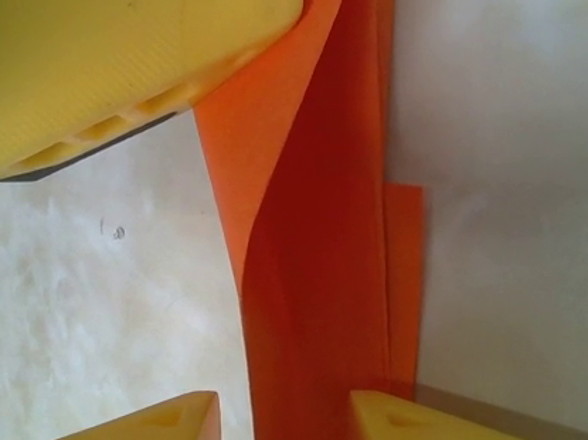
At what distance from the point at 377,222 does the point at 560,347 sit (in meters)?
0.03

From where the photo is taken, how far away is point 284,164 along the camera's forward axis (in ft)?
0.32

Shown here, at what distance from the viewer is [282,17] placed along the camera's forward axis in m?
0.08

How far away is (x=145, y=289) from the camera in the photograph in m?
0.14

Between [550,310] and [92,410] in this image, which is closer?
[550,310]

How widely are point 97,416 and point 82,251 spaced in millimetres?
49

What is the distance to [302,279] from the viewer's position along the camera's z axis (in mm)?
97

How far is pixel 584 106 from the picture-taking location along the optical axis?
74 millimetres

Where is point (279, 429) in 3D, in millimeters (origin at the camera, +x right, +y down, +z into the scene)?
(-3, 37, 98)

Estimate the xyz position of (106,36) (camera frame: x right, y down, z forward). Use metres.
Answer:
(-0.028, -0.028, 0.082)

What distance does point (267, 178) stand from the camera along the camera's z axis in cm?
9.5

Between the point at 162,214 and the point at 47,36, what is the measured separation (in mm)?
63

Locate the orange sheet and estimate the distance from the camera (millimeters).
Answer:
(311, 217), 95 millimeters

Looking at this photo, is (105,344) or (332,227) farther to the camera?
(105,344)

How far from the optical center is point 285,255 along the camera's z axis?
9.7cm

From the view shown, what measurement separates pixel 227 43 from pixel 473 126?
39mm

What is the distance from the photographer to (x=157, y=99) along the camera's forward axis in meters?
0.09
